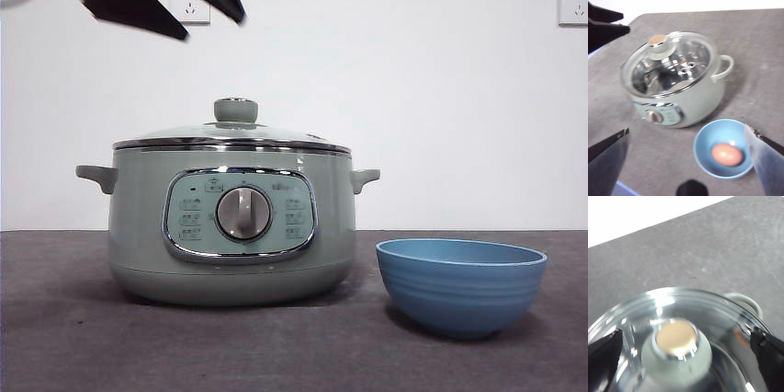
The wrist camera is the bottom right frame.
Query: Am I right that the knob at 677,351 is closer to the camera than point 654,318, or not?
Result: yes
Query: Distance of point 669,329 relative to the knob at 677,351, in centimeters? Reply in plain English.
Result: Point 669,329 lies at a distance from the knob at 677,351 of about 2.4 cm.
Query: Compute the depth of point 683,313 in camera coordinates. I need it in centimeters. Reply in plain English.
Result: The depth of point 683,313 is 32.7 cm.
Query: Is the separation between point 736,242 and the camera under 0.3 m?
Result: no
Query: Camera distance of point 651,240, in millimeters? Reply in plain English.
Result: The depth of point 651,240 is 666 mm.
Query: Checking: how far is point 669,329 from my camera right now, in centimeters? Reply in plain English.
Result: Measured from the camera, point 669,329 is 21.4 cm away.
